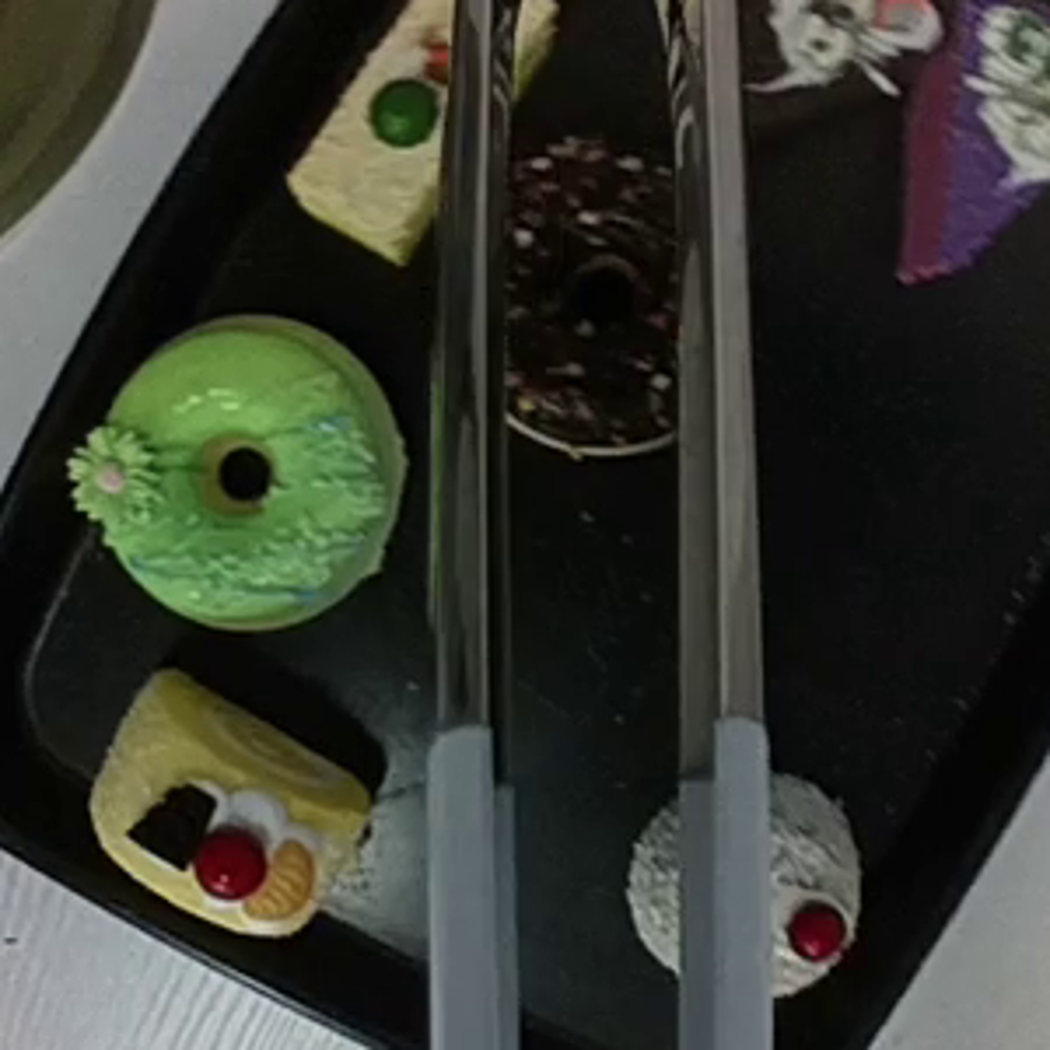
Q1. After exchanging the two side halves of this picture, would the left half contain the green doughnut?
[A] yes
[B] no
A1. B

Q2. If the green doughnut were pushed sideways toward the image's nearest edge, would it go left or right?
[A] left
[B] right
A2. A

